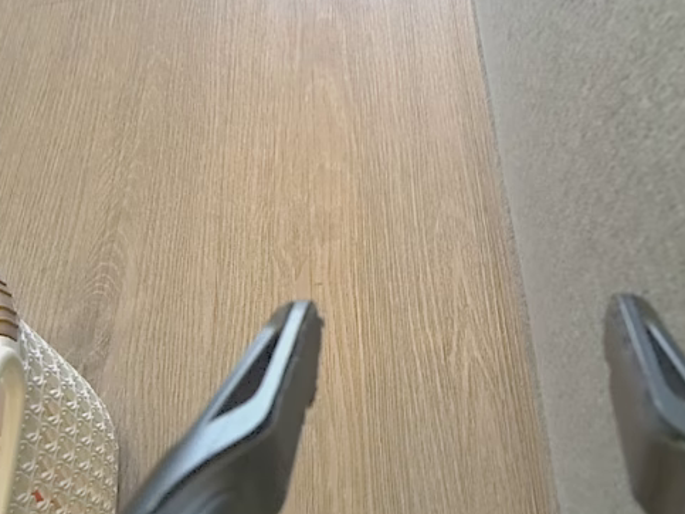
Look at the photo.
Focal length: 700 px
Where along the depth axis is the spot at (414, 501), counting from the camera?
Answer: 396 mm
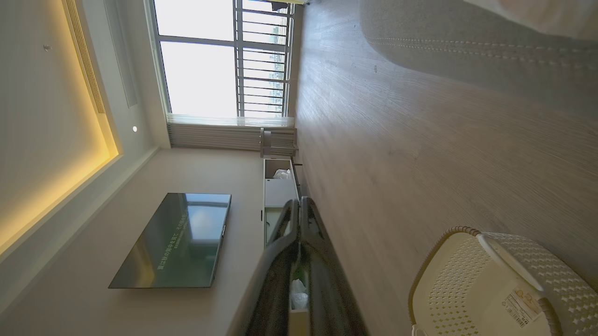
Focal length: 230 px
Where along the depth axis is the spot at (551, 249), counting from the camera?
Answer: 389 mm
